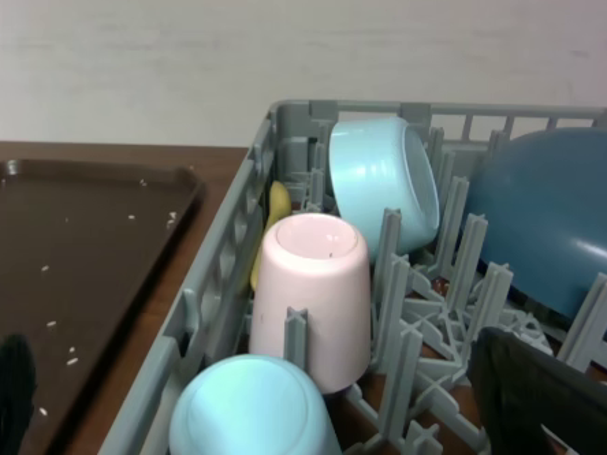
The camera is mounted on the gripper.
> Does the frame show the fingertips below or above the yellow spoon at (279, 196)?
below
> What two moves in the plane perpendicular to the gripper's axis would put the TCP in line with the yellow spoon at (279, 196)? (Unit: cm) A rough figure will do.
3 centimeters to the right / 9 centimeters down
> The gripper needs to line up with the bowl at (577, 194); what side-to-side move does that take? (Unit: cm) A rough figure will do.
22 centimeters to the right
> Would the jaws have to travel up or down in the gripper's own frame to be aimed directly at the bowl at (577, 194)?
down
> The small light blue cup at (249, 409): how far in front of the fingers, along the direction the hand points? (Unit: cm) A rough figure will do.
4 centimeters
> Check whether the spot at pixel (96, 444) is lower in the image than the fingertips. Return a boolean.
true
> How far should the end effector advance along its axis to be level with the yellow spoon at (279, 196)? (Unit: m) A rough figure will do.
0.31 meters
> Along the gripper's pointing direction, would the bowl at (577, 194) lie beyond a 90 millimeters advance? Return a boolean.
true
